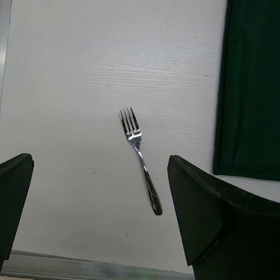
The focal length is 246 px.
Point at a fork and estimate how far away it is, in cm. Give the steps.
Location: (133, 137)
Endpoints: (124, 109), (160, 215)
Apparent size = √((160 − 124)² + (215 − 109)²) = 112 px
Physical size ≈ 16.6 cm
Distance from the camera = focal length × physical size / apparent size = 246 × 16.6 / 112 = 36.5 cm
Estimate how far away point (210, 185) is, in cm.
9.3
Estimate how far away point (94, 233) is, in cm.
36.7
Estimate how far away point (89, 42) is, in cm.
36.6
